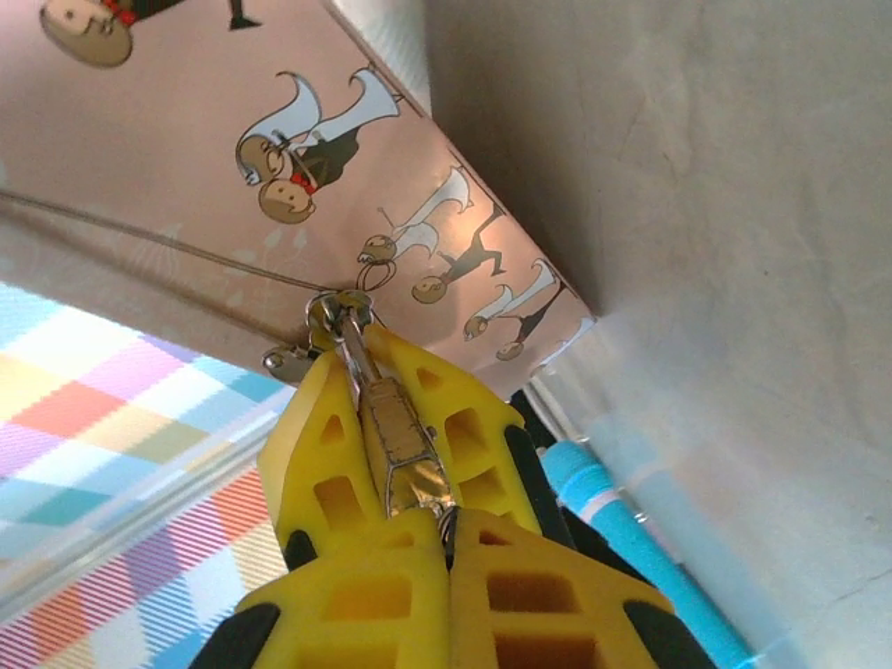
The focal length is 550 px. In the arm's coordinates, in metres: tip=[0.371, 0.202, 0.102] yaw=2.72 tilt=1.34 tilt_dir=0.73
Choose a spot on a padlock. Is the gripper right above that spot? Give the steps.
Padlock: at (399, 442)
Spot straight below the gripper: (876, 286)
Error right in the picture ≈ -0.016 m
Error up in the picture ≈ -0.017 m
Picture right, in the arm's axes = (cos(yaw), sin(yaw)) = (cos(2.72), sin(2.72)) = (-0.912, 0.409)
Picture up, in the arm's axes = (-sin(yaw), cos(yaw)) = (-0.409, -0.912)
Move = error right · picture right + error up · picture up = -0.016 · (-0.912, 0.409) + (-0.017) · (-0.409, -0.912) = (0.022, 0.009) m
Target = tip + move = (0.371, 0.202) + (0.022, 0.009) = (0.393, 0.211) m
Distance to move = √(0.022² + 0.009²) = 0.024 m
Lined up (within 0.02 m)? 0.024 ≥ 0.02, so no
